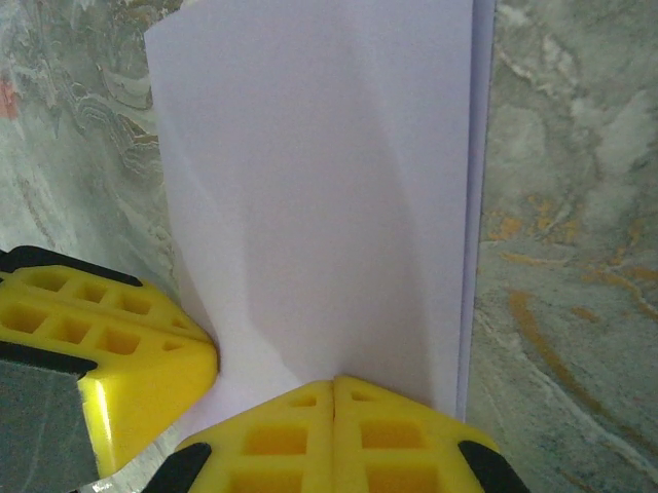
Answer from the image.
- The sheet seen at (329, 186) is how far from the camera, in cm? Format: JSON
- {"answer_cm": 8.7}
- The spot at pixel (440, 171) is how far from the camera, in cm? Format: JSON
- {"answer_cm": 7.0}
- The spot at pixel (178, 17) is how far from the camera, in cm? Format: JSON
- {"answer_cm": 11.3}
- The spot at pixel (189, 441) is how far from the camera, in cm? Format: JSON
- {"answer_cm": 6.6}
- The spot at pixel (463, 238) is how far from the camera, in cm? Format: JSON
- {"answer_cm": 6.9}
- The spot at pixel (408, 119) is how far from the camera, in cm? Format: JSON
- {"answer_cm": 7.2}
